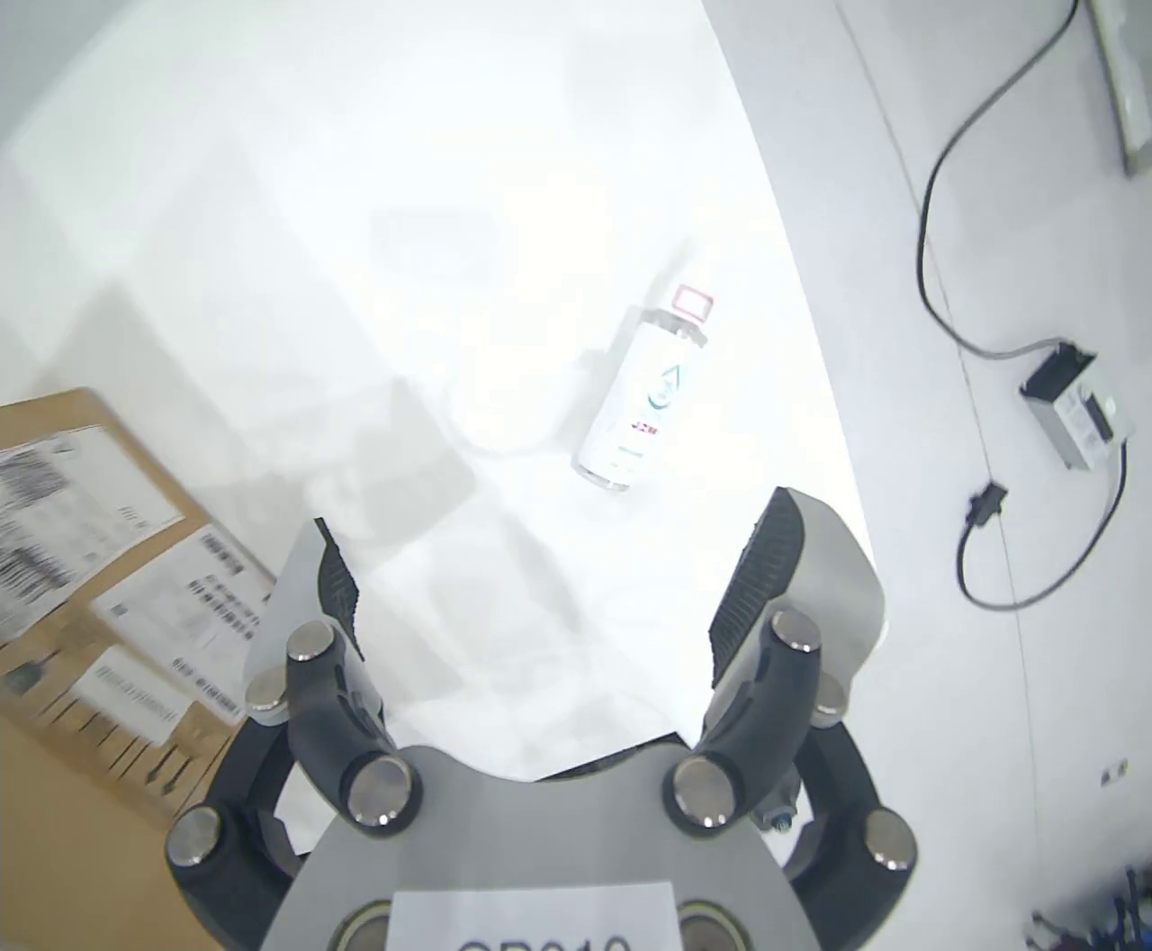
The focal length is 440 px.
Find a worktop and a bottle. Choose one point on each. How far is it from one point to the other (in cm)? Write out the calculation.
Worktop: at (452, 223), depth ~ 23.1 cm
Bottle: at (647, 396), depth ~ 23.0 cm
Gap across the image ~ 14.0 cm
Depth gap = 23.1 - 23.0 = 0.1 cm
Total distance = sqrt(gap across the image**2 + depth gap**2) = sqrt(14.0**2 + 0.1**2) = 14.0 cm
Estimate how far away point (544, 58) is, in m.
0.203
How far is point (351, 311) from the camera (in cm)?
24.8
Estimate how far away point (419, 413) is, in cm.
27.1
